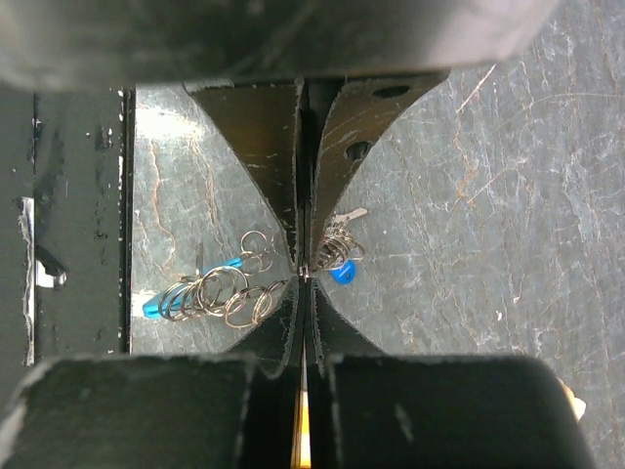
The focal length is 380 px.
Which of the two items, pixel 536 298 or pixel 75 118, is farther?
pixel 536 298

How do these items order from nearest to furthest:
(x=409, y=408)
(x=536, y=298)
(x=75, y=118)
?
(x=409, y=408) → (x=75, y=118) → (x=536, y=298)

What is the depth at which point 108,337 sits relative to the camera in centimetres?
30.0

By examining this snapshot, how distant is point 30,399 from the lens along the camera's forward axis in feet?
0.11

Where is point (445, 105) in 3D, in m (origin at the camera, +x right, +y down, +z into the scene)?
(0.130, -0.125, 0.366)

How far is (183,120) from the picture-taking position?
30.9 cm

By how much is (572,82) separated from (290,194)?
0.42 m

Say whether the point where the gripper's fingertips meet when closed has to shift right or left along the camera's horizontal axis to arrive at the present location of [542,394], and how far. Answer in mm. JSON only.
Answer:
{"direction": "right", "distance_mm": 22}

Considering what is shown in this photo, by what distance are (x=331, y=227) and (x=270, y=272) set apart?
2.62 inches

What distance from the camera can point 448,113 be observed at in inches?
14.44

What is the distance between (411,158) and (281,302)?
0.28m

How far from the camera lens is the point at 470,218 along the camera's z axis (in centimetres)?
37.6

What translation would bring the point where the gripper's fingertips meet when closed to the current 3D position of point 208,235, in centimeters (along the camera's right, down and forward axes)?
(-8.3, -2.0, 16.8)

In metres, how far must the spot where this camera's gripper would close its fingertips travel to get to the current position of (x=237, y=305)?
0.19

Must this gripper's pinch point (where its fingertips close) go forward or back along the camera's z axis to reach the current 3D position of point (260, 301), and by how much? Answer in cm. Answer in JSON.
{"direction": "forward", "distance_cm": 18.0}

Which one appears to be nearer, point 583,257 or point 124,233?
point 124,233

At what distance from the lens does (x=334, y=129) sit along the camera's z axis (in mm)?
95

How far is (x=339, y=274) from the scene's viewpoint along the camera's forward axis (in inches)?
13.56

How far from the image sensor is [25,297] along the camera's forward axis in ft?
0.92

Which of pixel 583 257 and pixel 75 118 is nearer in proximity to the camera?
pixel 75 118

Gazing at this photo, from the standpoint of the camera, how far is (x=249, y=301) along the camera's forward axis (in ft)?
1.07

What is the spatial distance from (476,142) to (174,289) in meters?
0.31

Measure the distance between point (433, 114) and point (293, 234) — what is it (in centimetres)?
27.6

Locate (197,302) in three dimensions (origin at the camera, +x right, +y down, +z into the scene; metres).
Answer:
(-0.094, 0.055, 0.316)

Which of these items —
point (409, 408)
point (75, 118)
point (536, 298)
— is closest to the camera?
point (409, 408)

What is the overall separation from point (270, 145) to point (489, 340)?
14.58 inches

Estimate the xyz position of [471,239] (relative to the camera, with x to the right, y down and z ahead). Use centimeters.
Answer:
(15.9, 0.4, 37.7)
